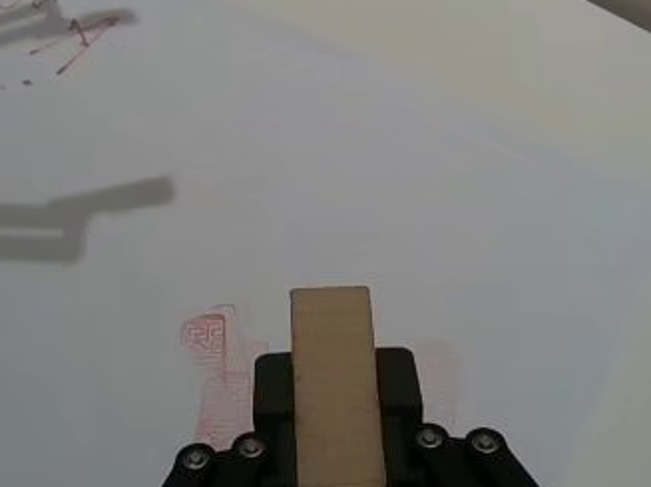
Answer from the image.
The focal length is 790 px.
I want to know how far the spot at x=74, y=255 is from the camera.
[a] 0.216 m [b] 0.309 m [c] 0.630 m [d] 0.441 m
[a] 0.216 m
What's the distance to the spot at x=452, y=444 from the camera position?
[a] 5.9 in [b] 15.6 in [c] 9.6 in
[a] 5.9 in
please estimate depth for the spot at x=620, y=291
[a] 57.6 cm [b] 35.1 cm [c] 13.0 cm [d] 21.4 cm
[d] 21.4 cm
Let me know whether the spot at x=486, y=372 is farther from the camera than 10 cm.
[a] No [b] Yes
[b] Yes
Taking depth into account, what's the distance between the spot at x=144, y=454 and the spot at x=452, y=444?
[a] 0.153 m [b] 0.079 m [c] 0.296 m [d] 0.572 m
[b] 0.079 m
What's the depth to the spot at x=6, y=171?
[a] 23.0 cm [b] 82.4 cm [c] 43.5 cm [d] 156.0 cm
[a] 23.0 cm
